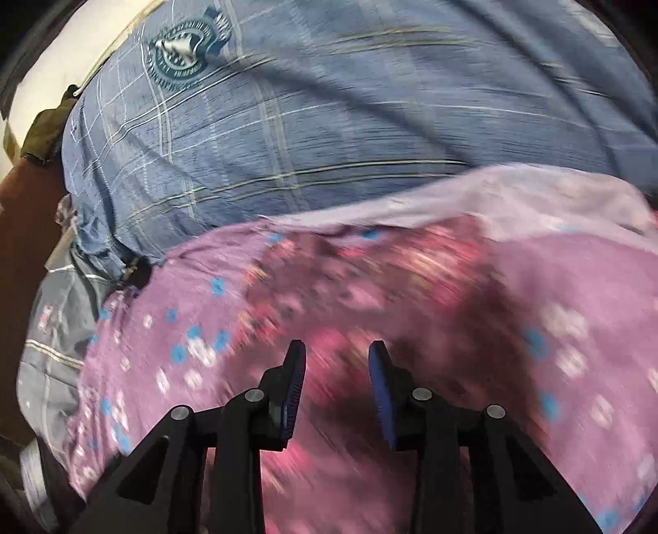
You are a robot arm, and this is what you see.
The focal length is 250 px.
pixel of the garment: (370,279)
